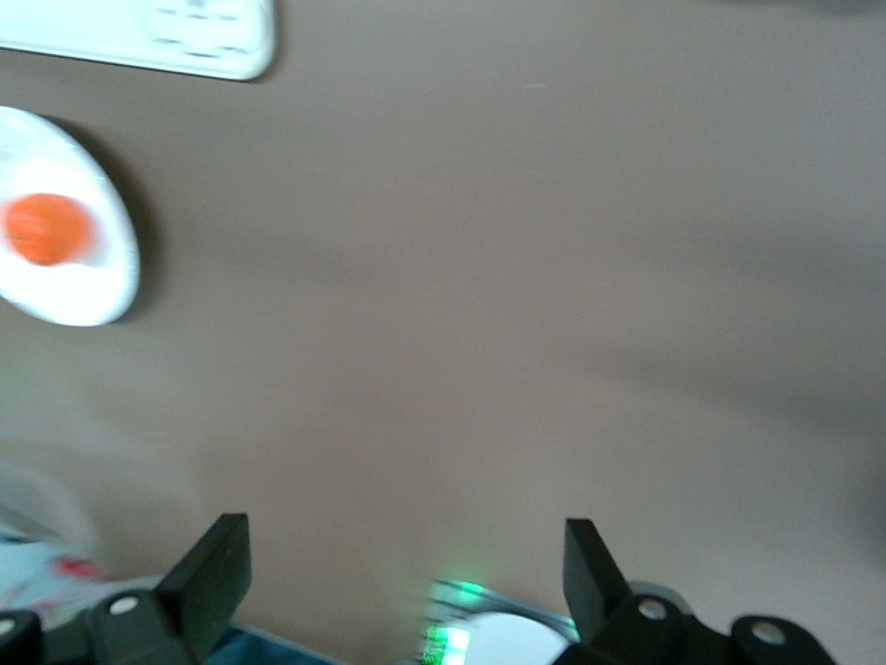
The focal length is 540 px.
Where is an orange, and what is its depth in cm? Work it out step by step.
Location: (49, 229)
Edges: (49, 194), (49, 265)
Span in the image = 265 − 194 = 71 px
Real span ≈ 6.9 cm
Distance = focal length × real span / span in the image = 540 × 6.9 / 71 = 52.5 cm
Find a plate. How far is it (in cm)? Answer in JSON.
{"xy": [97, 284], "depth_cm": 56.7}
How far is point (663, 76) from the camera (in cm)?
37.4
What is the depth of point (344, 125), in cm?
45.1
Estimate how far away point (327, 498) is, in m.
0.65
